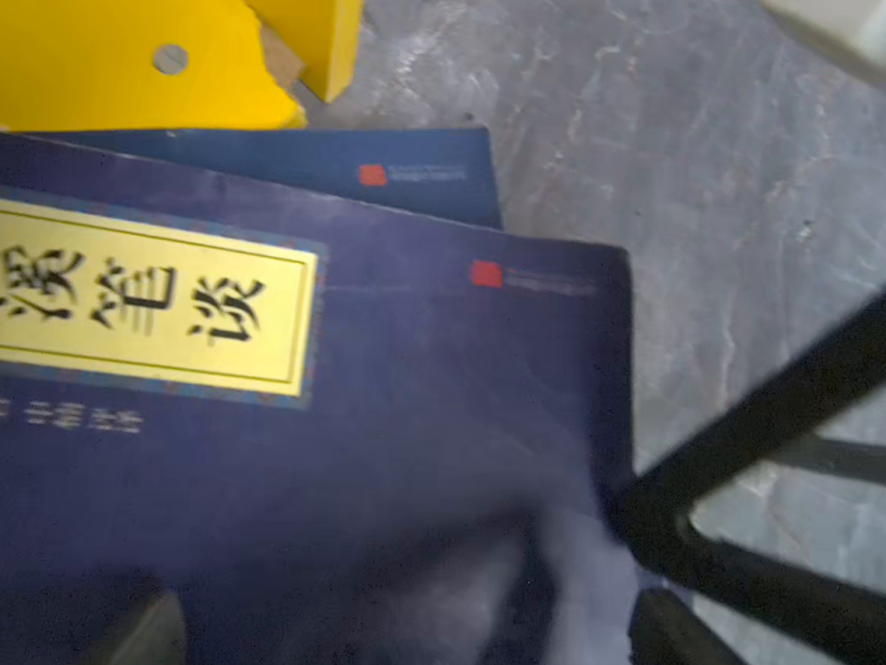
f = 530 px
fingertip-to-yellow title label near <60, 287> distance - 95 mm.
